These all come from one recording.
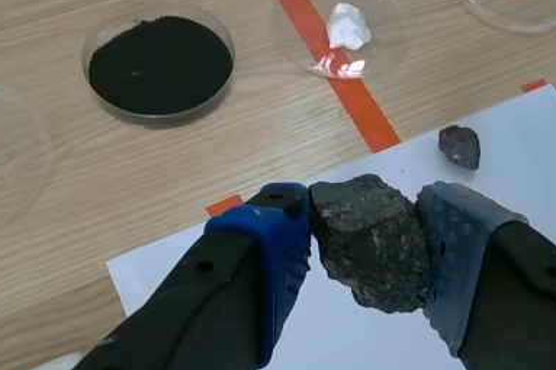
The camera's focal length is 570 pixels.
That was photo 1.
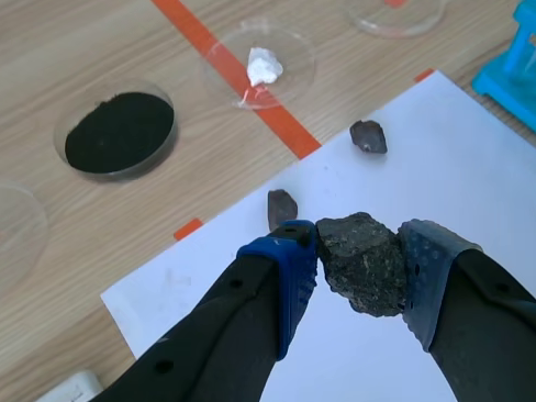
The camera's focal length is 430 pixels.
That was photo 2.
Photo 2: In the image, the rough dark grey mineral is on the right.
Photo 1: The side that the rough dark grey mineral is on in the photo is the right.
